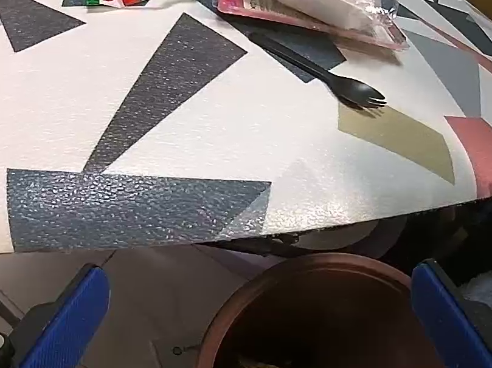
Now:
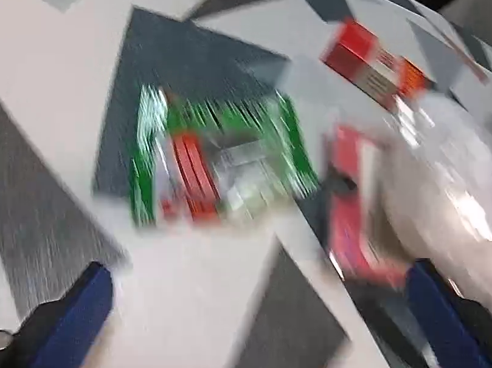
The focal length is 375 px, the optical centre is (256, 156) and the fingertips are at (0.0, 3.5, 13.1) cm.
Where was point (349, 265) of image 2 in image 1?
[231, 9]
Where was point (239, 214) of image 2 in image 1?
[155, 3]
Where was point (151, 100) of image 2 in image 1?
out of view
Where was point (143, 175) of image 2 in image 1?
out of view
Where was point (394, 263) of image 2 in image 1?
[274, 12]
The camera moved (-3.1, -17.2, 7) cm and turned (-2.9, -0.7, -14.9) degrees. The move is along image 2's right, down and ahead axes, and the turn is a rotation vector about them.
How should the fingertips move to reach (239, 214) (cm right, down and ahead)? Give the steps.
In image 1: (155, 3)
Lens distortion: too large to triangulate
Depth ~ 18.3 cm
Right of the camera = (x - centre x) * depth / focal length = (239 - 256) * 18.3 / 375 = -0.8 cm
Down from the camera = (y - centre y) * depth / focal length = (214 - 156) * 18.3 / 375 = 2.8 cm
From the fingertips = (right, down, depth) - fingertips = (-0.8, 2.8, 18.3) - (0.0, 3.5, 13.1) = (-0.8, -0.7, 5.2) cm
Between the fingers? no
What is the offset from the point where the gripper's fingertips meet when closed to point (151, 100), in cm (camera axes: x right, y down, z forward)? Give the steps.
In image 1: out of view, so can't triangulate
Depth ~ 18.1 cm
Right of the camera ~ -5.3 cm
Down from the camera ~ -2.8 cm
From the fingertips = (right, down, depth) - fingertips = (-5.3, -2.8, 18.1) - (0.0, 3.5, 13.1) = (-5.3, -6.3, 5.0) cm
Between the fingers? no
